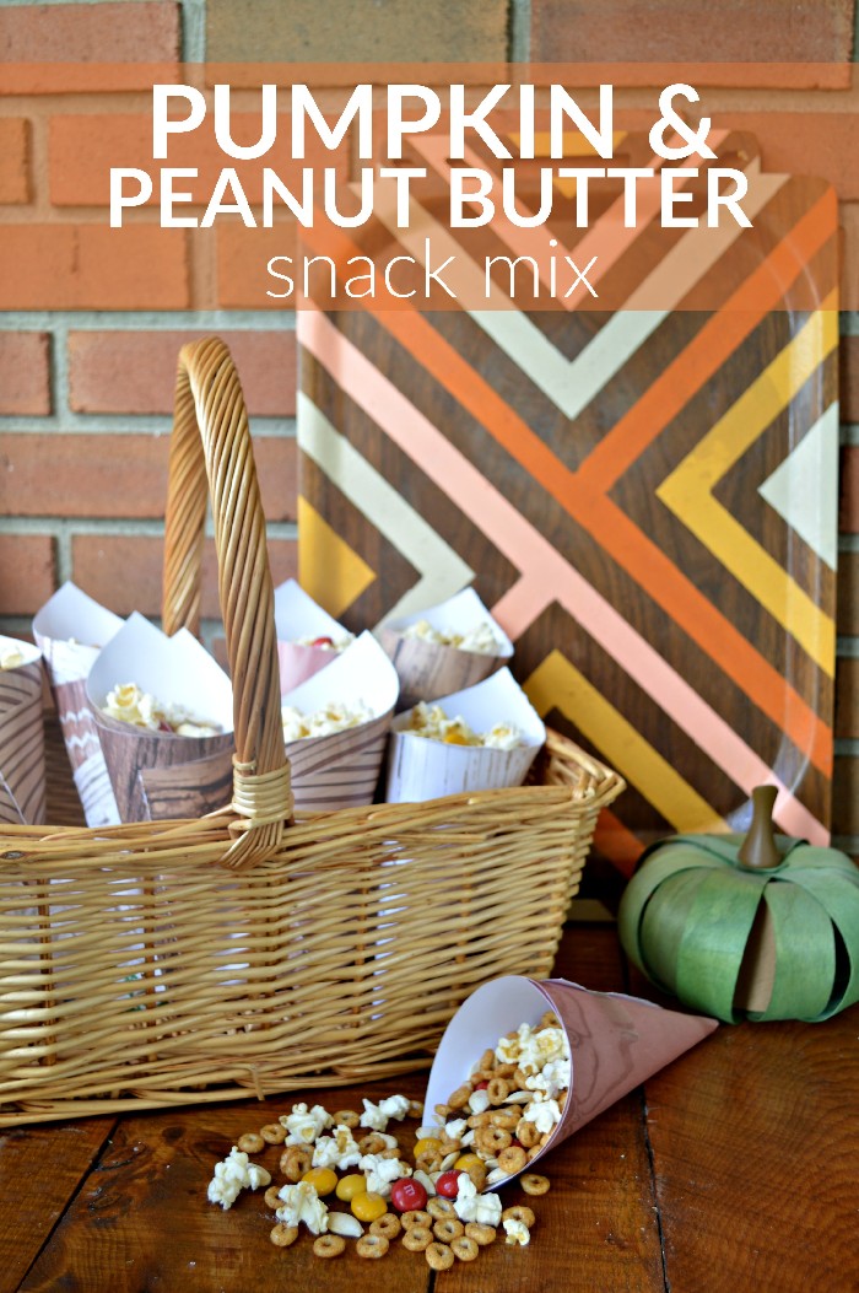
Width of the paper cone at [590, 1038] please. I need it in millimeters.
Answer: Approximately 76 millimeters.
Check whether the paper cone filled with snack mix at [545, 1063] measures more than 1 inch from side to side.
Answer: Yes
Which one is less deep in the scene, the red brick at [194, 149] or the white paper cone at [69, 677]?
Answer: That would be the white paper cone.
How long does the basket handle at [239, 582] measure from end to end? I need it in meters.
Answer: Looks like 0.23 meters.
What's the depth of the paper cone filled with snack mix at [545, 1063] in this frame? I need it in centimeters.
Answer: Maybe 84 centimeters.
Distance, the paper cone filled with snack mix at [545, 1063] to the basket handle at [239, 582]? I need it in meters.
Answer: ~0.27 meters
